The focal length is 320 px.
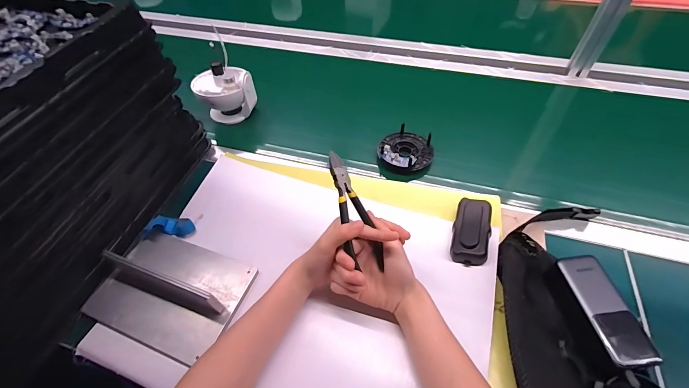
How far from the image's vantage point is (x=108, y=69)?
0.399 metres

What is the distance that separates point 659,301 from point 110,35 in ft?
2.618

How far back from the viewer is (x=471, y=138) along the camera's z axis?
100.3 cm

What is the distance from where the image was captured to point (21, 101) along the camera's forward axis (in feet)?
1.077

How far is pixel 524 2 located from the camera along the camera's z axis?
44.37 inches

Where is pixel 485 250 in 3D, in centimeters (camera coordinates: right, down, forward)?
(19.8, 7.9, 44.9)

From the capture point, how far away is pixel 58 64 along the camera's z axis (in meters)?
0.357

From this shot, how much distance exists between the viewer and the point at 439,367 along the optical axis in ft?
1.101

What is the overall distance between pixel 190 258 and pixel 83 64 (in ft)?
0.915

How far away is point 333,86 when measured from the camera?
84.6 cm

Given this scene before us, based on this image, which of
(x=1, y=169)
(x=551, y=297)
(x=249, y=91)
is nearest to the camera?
(x=1, y=169)

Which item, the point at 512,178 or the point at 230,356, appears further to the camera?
the point at 512,178

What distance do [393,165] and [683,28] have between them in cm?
130.8

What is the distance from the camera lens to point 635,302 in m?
0.426

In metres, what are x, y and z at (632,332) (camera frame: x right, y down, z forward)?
(0.319, 0.154, 0.354)

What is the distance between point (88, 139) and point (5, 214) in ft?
0.375

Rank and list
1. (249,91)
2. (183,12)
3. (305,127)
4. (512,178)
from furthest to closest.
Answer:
(183,12) > (512,178) > (305,127) > (249,91)

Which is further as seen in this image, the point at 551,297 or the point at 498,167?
the point at 498,167

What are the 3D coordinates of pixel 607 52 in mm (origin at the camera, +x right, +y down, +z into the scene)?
(1072, -575, 1301)

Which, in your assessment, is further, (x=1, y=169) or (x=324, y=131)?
(x=324, y=131)

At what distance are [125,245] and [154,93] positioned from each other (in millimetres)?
237

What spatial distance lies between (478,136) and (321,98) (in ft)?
1.658

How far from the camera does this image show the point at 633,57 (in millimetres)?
1233
